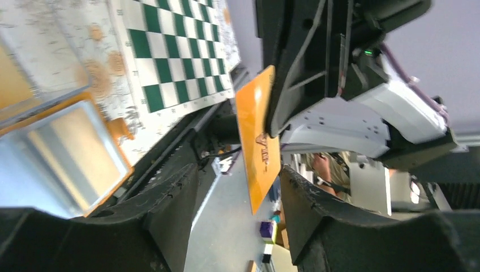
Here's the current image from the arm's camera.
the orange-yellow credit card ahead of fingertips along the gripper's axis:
0.012 metres.
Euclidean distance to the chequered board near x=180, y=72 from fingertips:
0.314 metres.
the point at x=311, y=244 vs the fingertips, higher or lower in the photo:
Lower.
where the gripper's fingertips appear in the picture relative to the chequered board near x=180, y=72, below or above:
Below.
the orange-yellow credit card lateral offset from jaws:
Right by 0.014 metres.
